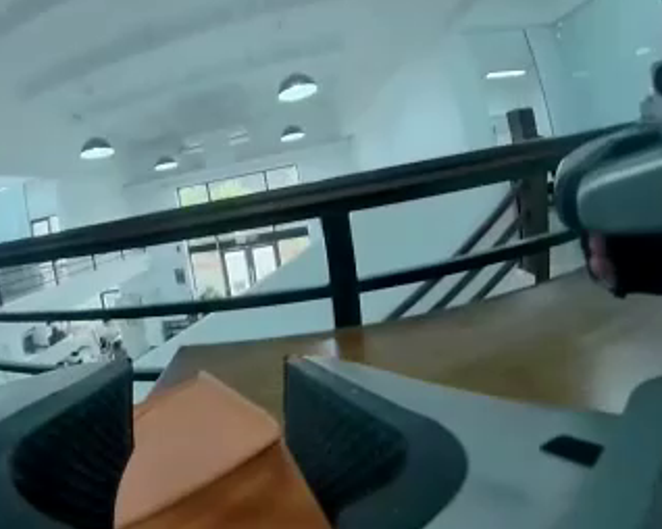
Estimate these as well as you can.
[request] What's the camera's distance to the spot at <196, 107>? Round it.
[reply] ~17 feet.
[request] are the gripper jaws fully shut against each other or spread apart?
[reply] spread apart
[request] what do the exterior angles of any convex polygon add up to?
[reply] They always add up to 360 degrees, taking one at each vertex.
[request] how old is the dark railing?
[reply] Can't tell its age from a photo.
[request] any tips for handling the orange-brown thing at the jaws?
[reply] grip its sides gently, don't crush it
